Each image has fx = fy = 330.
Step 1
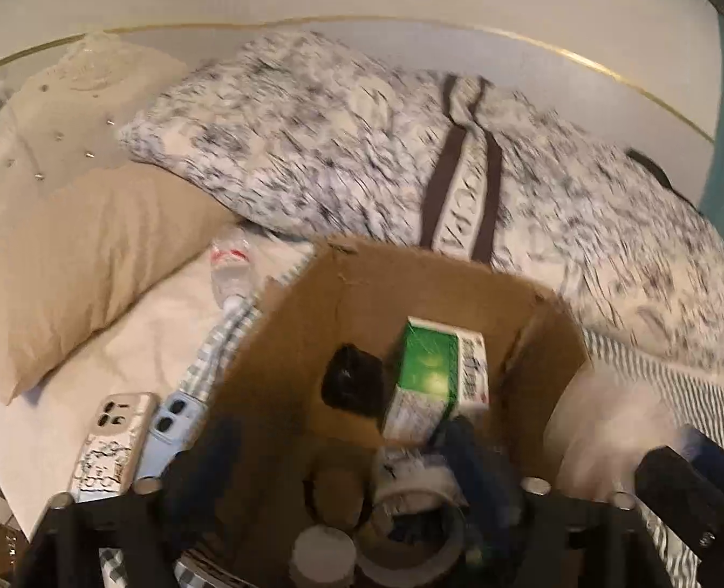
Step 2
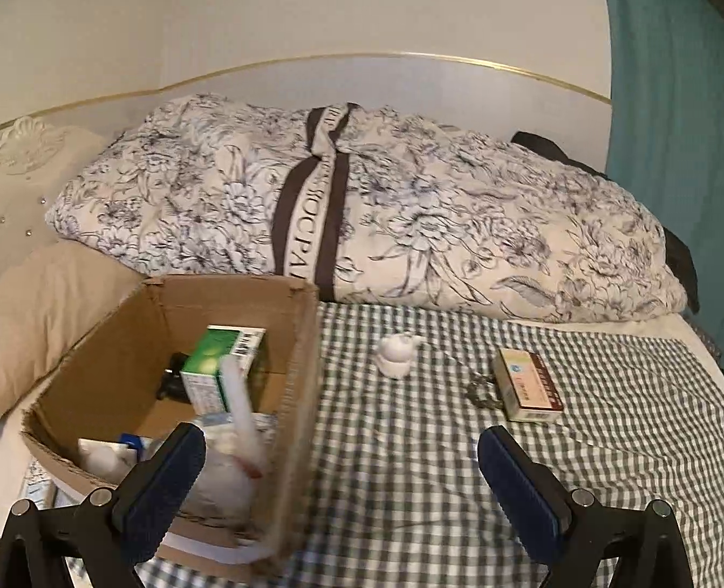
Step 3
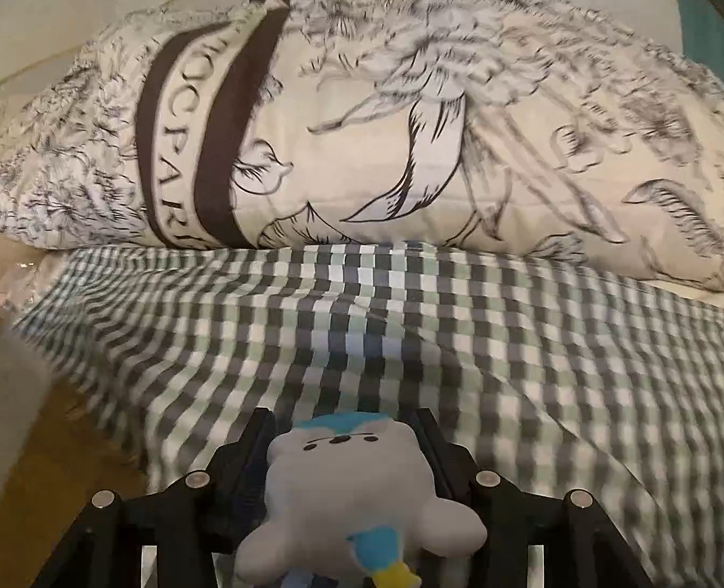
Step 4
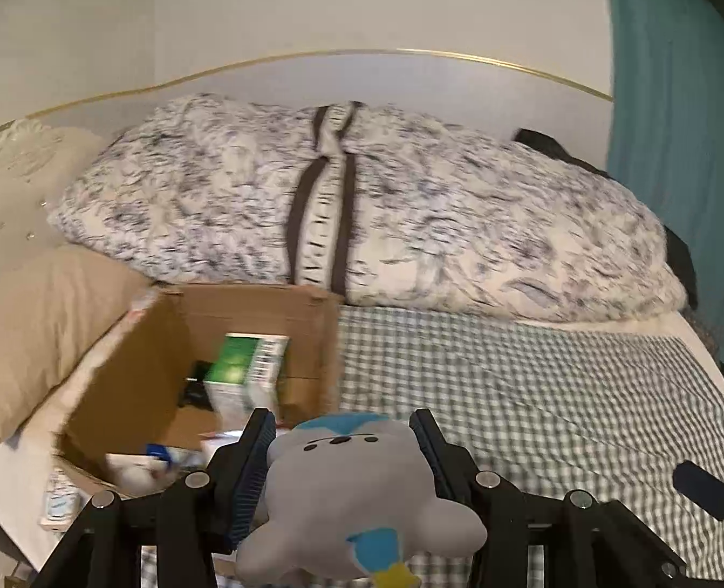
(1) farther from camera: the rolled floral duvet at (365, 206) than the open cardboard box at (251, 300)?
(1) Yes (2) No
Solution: 1
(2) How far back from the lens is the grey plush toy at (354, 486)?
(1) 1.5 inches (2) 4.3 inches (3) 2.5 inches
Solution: 3
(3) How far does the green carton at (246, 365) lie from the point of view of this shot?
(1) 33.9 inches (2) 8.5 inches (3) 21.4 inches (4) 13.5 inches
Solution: 4
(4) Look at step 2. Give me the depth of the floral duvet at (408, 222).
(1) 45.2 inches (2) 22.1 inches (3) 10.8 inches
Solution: 2
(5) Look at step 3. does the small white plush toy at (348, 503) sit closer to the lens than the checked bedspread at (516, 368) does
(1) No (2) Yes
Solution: 2
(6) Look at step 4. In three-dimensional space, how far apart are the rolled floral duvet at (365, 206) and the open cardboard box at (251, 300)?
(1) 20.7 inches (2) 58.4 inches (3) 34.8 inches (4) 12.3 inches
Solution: 4
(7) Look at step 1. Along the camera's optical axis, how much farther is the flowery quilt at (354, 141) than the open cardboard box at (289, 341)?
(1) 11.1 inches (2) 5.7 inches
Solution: 1
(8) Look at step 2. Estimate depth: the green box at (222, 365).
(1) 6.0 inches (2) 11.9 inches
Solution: 2
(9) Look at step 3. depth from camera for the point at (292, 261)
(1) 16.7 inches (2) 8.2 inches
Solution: 2
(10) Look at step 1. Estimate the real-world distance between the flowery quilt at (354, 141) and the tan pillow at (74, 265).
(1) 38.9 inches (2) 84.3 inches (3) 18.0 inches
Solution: 3
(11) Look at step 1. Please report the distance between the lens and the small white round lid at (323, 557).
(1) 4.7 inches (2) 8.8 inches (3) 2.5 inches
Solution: 1
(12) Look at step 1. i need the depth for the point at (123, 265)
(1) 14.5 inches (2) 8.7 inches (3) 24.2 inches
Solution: 1
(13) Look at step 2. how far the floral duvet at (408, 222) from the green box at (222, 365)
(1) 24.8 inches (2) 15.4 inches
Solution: 2
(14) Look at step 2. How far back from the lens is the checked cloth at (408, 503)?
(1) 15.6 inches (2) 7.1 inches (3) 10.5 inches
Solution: 3
